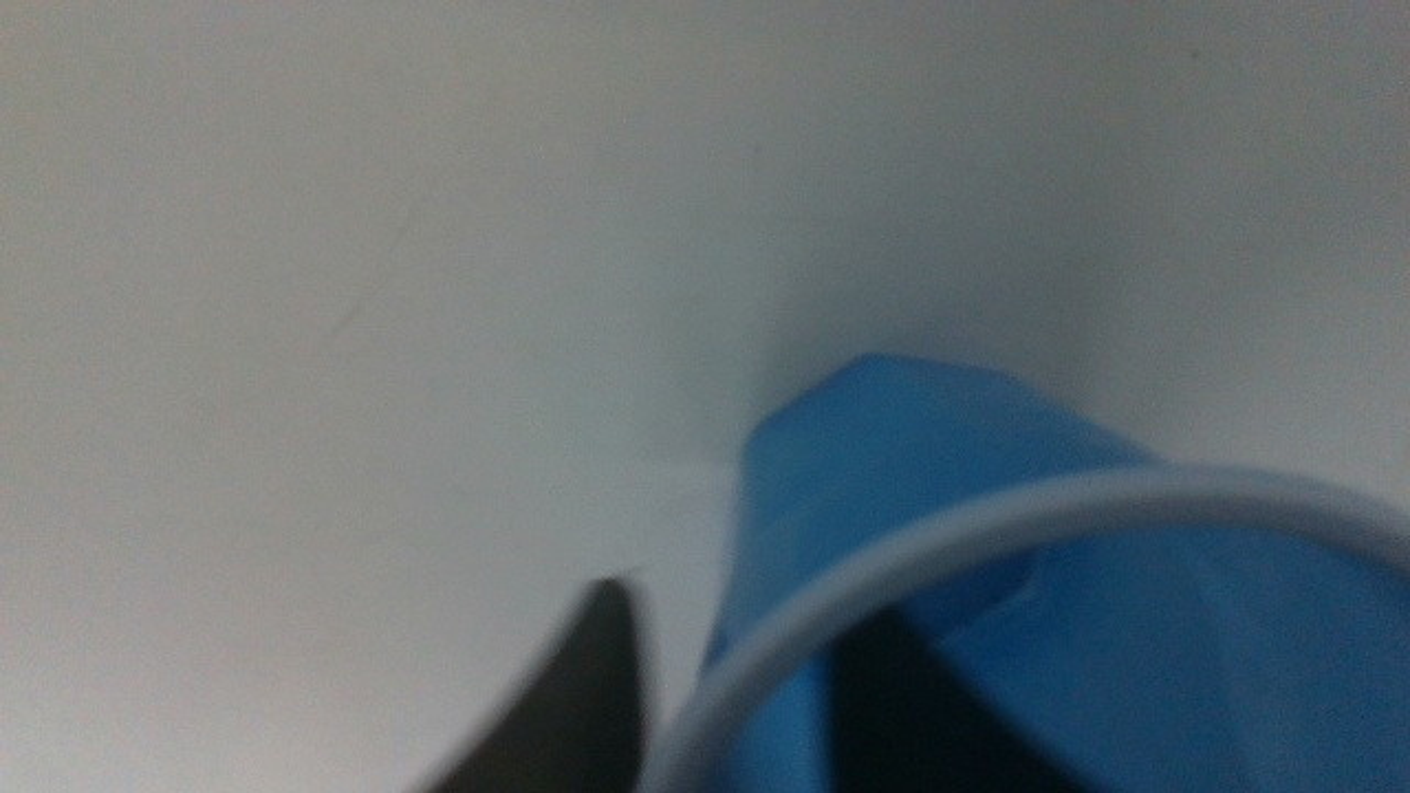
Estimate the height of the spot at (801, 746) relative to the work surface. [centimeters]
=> About 2.0cm
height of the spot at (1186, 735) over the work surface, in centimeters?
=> About 0.0cm
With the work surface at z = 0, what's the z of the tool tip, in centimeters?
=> About 3.3cm
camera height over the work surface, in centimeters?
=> About 13.6cm
